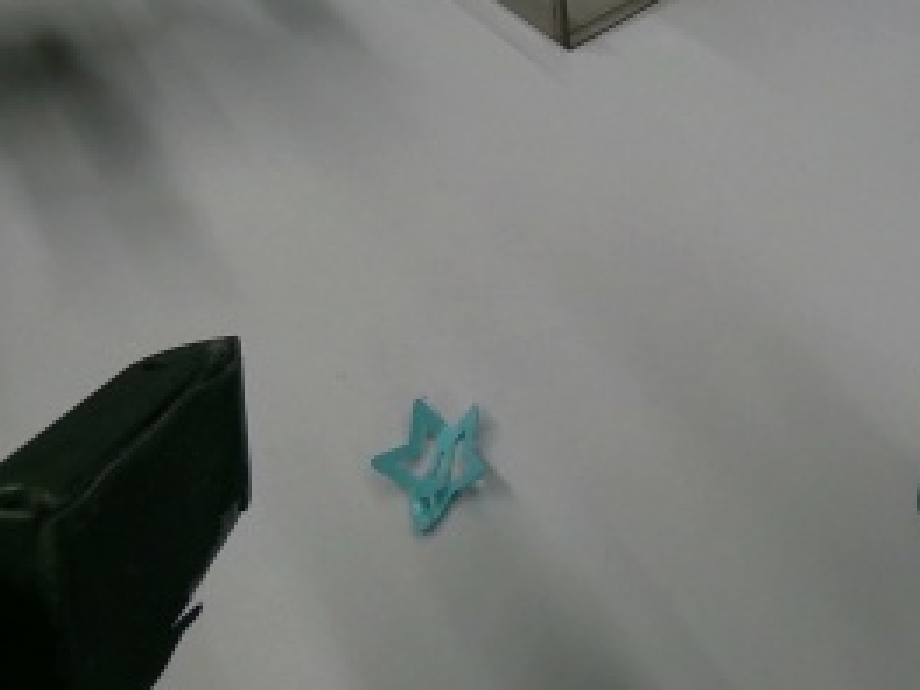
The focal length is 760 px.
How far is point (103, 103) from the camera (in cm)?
28.0
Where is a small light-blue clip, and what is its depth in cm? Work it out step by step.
Location: (432, 485)
Edges: (403, 486), (477, 411)
Span in the image = √((477 - 403)² + (486 - 411)²) = 105 px
Physical span ≈ 2.3 cm
Distance from the camera = focal length · physical span / span in the image = 760 · 2.3 / 105 = 16.6 cm
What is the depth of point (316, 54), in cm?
28.3
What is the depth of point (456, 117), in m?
0.250
